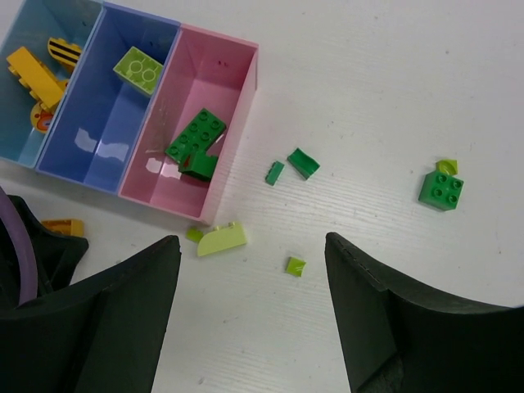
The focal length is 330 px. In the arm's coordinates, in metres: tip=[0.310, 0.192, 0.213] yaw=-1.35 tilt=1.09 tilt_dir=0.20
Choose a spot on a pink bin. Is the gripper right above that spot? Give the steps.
Pink bin: pixel (210, 74)
Where the gripper would land: (256, 257)
Gap right in the image ≈ -0.048 m
Gap up in the image ≈ 0.196 m
Image right, in the arm's axes = (cos(yaw), sin(yaw)) = (cos(-1.35), sin(-1.35)) = (0.219, -0.976)
Image up, in the arm's axes = (-sin(yaw), cos(yaw)) = (0.976, 0.219)
Move = gap right × image right + gap up × image up = -0.048 × (0.219, -0.976) + 0.196 × (0.976, 0.219) = (0.181, 0.090) m
Goal = tip + move = (0.310, 0.192) + (0.181, 0.090) = (0.491, 0.282) m
Distance to move = √(0.181² + 0.090²) = 0.202 m
Lined up (within 0.02 m)? 0.202 ≥ 0.02, so no
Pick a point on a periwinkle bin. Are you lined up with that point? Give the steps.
Periwinkle bin: pixel (88, 151)
Where the gripper would land: (256, 257)
Gap right in the image ≈ -0.172 m
Gap up in the image ≈ 0.108 m
Image right, in the arm's axes = (cos(yaw), sin(yaw)) = (cos(-1.35), sin(-1.35)) = (0.219, -0.976)
Image up, in the arm's axes = (-sin(yaw), cos(yaw)) = (0.976, 0.219)
Move = gap right × image right + gap up × image up = -0.172 × (0.219, -0.976) + 0.108 × (0.976, 0.219) = (0.068, 0.192) m
Goal = tip + move = (0.310, 0.192) + (0.068, 0.192) = (0.378, 0.384) m
Distance to move = √(0.068² + 0.192²) = 0.204 m
Lined up (within 0.02 m)? 0.204 ≥ 0.02, so no
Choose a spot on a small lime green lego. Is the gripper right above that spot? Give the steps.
Small lime green lego: pixel (224, 237)
Where the gripper would land: (256, 257)
Gap right in the image ≈ -0.029 m
Gap up in the image ≈ 0.017 m
Image right, in the arm's axes = (cos(yaw), sin(yaw)) = (cos(-1.35), sin(-1.35)) = (0.219, -0.976)
Image up, in the arm's axes = (-sin(yaw), cos(yaw)) = (0.976, 0.219)
Move = gap right × image right + gap up × image up = -0.029 × (0.219, -0.976) + 0.017 × (0.976, 0.219) = (0.010, 0.032) m
Goal = tip + move = (0.310, 0.192) + (0.010, 0.032) = (0.320, 0.224) m
Distance to move = √(0.010² + 0.032²) = 0.034 m
Lined up (within 0.02 m)? 0.034 ≥ 0.02, so no
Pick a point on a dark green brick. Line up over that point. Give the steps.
Dark green brick: pixel (440, 190)
Where the gripper would land: (256, 257)
Gap right in the image ≈ 0.188 m
Gap up in the image ≈ 0.062 m
Image right, in the arm's axes = (cos(yaw), sin(yaw)) = (cos(-1.35), sin(-1.35)) = (0.219, -0.976)
Image up, in the arm's axes = (-sin(yaw), cos(yaw)) = (0.976, 0.219)
Move = gap right × image right + gap up × image up = 0.188 × (0.219, -0.976) + 0.062 × (0.976, 0.219) = (0.102, -0.170) m
Goal = tip + move = (0.310, 0.192) + (0.102, -0.170) = (0.412, 0.022) m
Distance to move = √(0.102² + (-0.170)²) = 0.198 m
Already lined up (within 0.02 m)? 0.198 ≥ 0.02, so no
